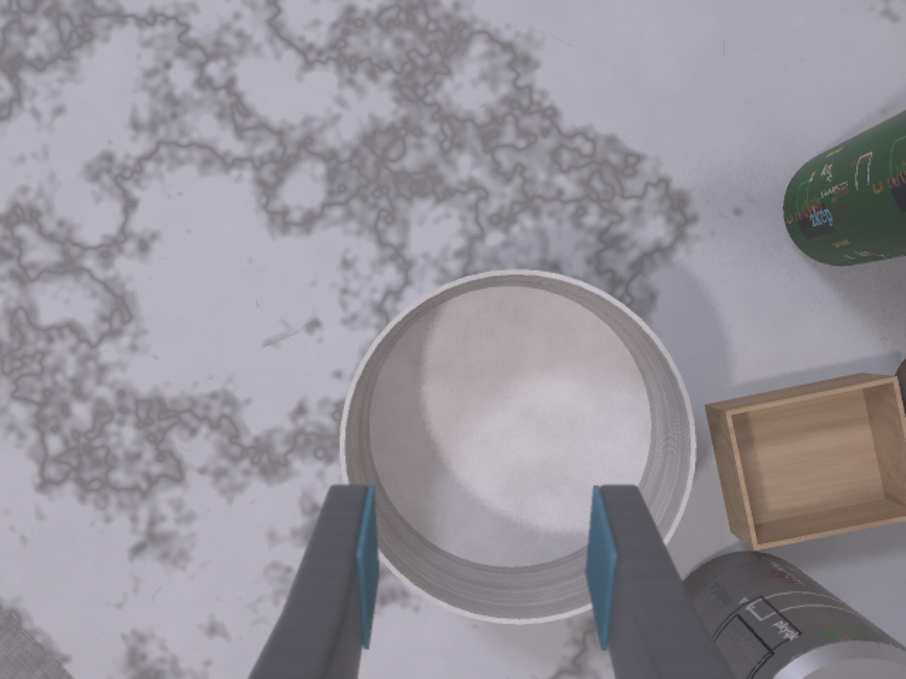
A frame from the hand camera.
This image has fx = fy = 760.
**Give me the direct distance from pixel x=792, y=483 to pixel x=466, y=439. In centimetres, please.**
15 cm

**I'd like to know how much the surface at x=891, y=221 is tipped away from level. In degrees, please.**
90 deg

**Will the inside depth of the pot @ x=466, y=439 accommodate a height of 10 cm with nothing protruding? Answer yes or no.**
No

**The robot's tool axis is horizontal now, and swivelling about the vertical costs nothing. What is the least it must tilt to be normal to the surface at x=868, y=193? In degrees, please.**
0 deg

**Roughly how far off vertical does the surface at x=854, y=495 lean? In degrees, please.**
89 deg

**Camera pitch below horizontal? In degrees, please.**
88 deg

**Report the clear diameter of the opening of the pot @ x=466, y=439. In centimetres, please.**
13 cm

